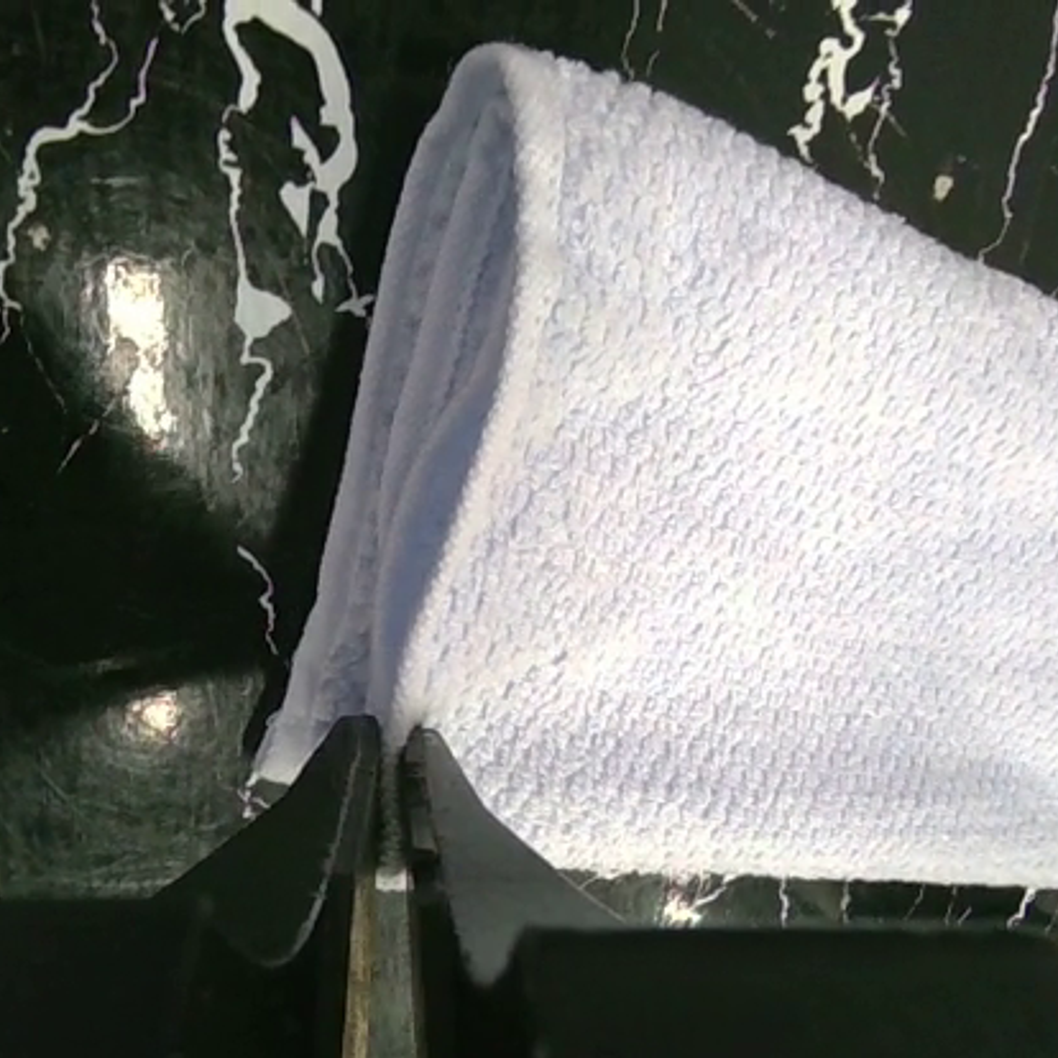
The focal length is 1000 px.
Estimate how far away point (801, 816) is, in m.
0.197
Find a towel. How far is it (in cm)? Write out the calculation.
Location: (773, 543)
Edge pixels: (714, 870), (881, 214)
Apparent size = sqrt((881 - 714)**2 + (870 - 214)**2) = 677 px
Actual size ~ 11.8 cm
Depth = focal length * actual size / apparent size = 1000 * 11.8 / 677 = 17.4 cm
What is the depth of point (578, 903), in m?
0.083
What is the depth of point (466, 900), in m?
0.079
